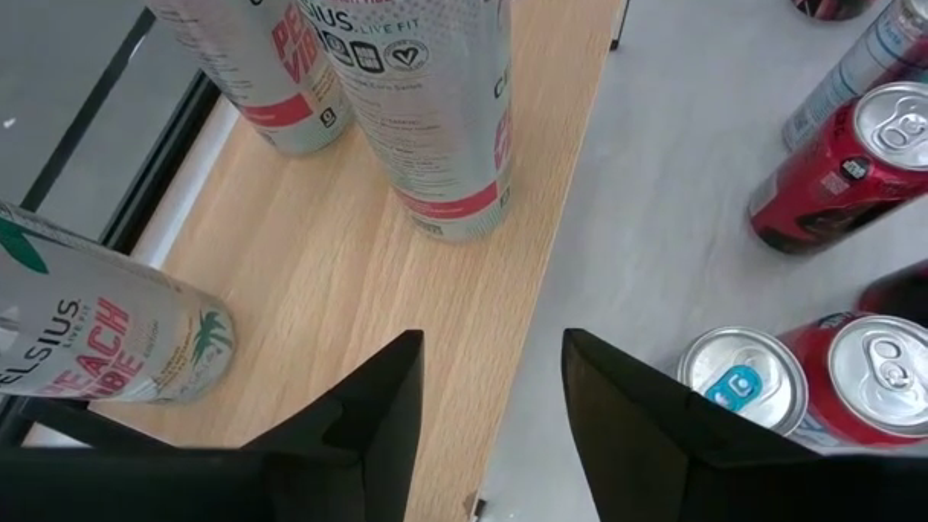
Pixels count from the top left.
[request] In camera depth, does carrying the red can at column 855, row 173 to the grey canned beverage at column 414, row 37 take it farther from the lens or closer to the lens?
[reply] Closer
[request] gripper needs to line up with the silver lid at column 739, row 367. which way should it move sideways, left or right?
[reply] Right
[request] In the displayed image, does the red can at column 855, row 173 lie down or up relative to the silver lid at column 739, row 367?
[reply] Up
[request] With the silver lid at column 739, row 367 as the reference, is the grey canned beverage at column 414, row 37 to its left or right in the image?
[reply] Left
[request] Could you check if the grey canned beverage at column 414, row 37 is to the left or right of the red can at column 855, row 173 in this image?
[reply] Left
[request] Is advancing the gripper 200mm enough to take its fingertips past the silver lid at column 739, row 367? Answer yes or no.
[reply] Yes
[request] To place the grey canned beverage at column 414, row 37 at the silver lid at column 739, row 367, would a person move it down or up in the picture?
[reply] Down
